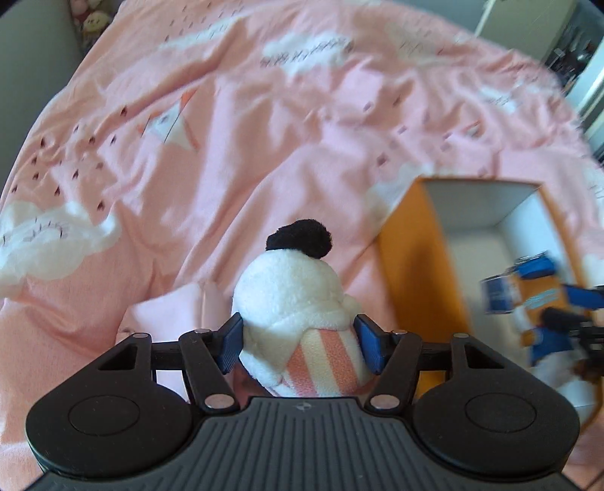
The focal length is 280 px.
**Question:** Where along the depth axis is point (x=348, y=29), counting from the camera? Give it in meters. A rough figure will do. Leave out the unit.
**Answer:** 0.41

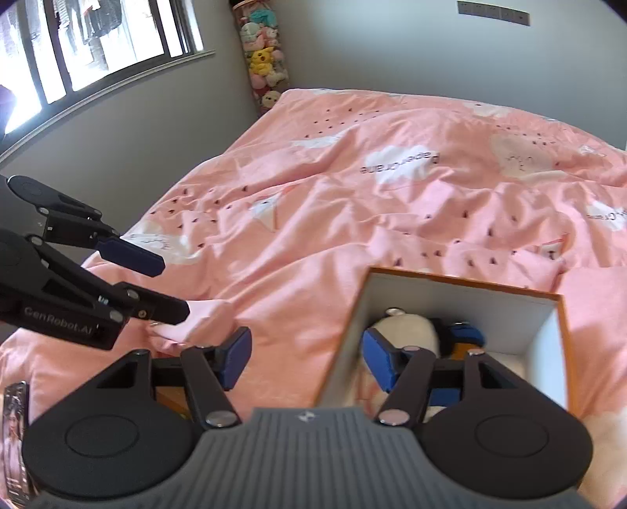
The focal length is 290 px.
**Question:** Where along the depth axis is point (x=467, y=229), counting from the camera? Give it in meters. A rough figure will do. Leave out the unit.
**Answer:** 0.43

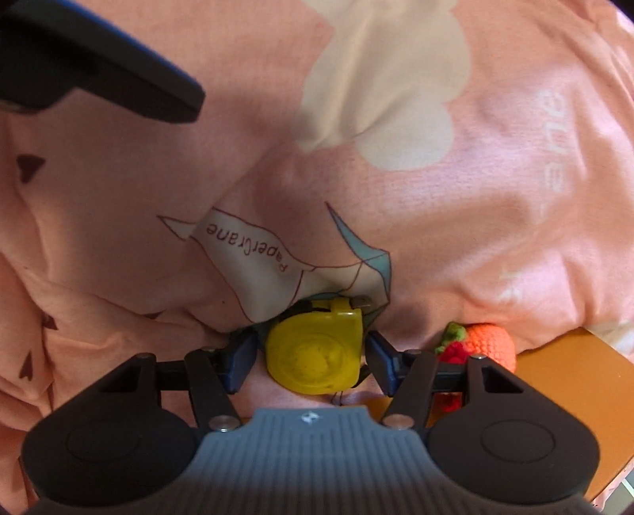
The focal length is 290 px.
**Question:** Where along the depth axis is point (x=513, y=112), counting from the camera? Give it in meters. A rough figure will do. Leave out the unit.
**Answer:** 0.09

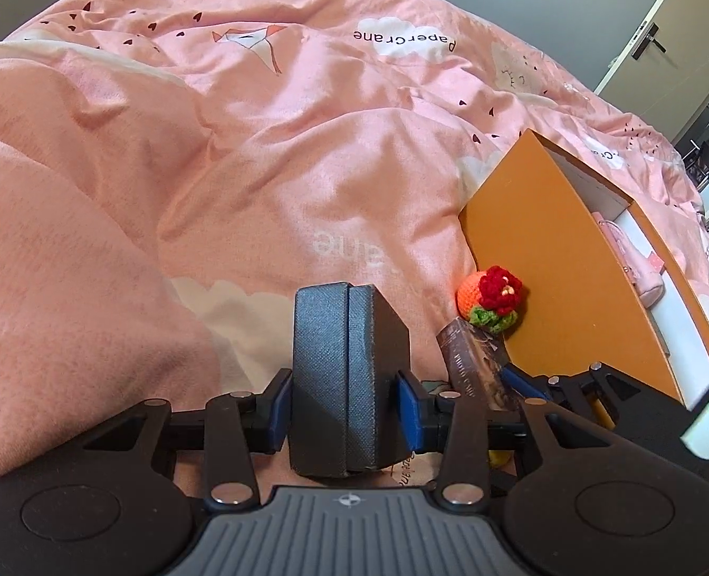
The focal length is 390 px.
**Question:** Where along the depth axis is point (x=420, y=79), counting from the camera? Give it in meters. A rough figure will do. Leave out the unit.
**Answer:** 0.52

